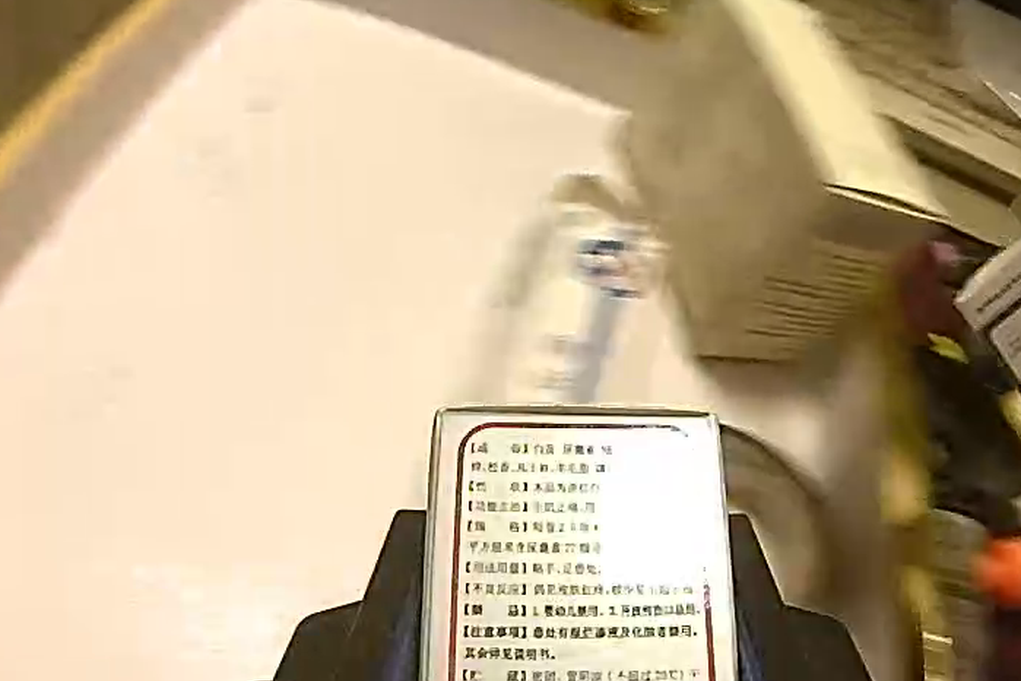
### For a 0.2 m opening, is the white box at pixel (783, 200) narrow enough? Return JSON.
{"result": true}

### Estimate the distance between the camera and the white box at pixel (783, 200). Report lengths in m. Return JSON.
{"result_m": 0.229}

